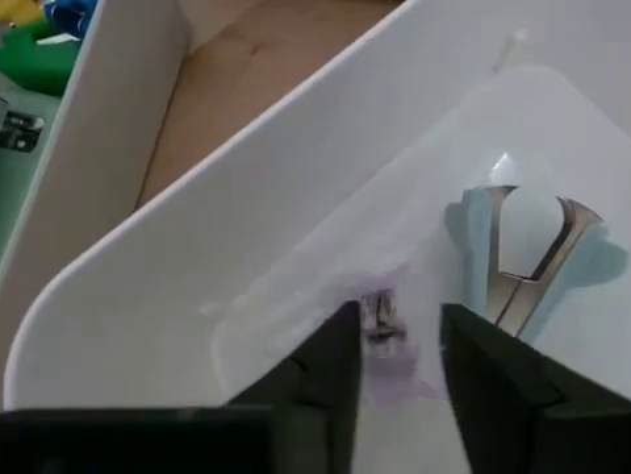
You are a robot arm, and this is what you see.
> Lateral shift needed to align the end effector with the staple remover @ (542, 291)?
right 4.8 cm
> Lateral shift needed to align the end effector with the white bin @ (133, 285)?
left 5.7 cm
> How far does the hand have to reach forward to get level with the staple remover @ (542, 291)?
2.4 cm
